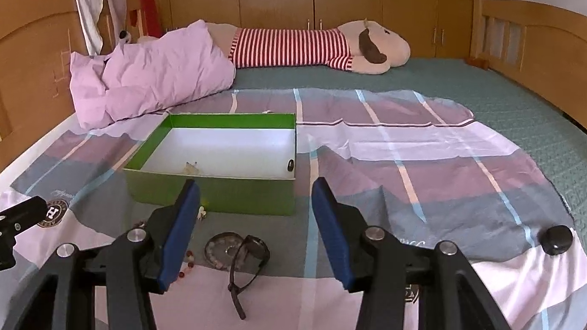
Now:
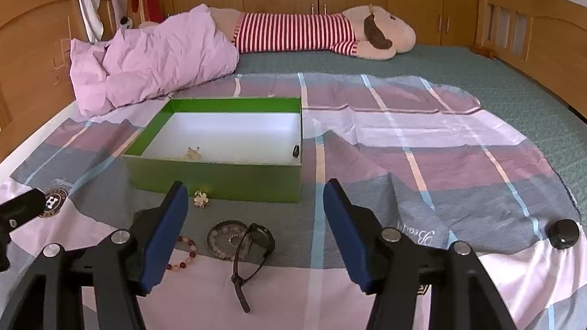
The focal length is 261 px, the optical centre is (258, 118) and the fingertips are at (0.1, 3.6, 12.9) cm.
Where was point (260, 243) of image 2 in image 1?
[255, 254]
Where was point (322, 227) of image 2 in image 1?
[314, 238]
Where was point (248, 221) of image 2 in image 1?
[243, 233]
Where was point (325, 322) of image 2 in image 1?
[318, 328]
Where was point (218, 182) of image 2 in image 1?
[215, 196]
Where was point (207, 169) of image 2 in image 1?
[205, 183]
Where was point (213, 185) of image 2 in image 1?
[210, 198]
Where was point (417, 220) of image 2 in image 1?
[408, 231]
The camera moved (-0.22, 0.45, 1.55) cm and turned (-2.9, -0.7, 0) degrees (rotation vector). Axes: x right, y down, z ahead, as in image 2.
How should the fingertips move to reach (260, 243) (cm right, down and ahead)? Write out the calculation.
Same point in image 1: (255, 254)
Lens distortion: too large to triangulate
Estimated depth ≈ 29.7 cm
Right of the camera ≈ 0.3 cm
Down from the camera ≈ 15.5 cm
Offset = (right, down, depth) − fingertips = (0.3, 15.5, 29.7) − (0.1, 3.6, 12.9) = (0.2, 11.9, 16.8) cm
Between the fingers? no
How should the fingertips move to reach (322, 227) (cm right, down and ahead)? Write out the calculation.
Same point in image 1: (314, 238)
Lens distortion: too large to triangulate
Estimated depth ≈ 31.7 cm
Right of the camera ≈ 8.5 cm
Down from the camera ≈ 14.4 cm
Offset = (right, down, depth) − fingertips = (8.5, 14.4, 31.7) − (0.1, 3.6, 12.9) = (8.4, 10.8, 18.8) cm
Between the fingers? no
